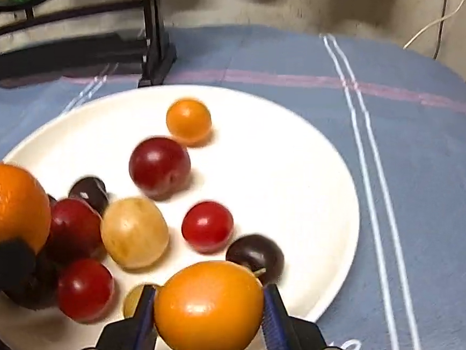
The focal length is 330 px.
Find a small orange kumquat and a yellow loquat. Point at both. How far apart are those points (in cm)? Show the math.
Small orange kumquat: pixel (209, 312), depth ≈ 9.9 cm
Yellow loquat: pixel (134, 232), depth ≈ 16.9 cm
Offset across the image ≈ 4.4 cm
Depth offset = 16.9 - 9.9 = 7.0 cm
Straight-line distance = √(offset across the image² + depth offset²) = √(4.4² + 7.0²) = 8.3 cm
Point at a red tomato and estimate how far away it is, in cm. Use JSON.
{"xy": [208, 227], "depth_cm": 18.3}
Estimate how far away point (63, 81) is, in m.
0.40
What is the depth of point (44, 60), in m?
0.38
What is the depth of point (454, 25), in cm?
68.9
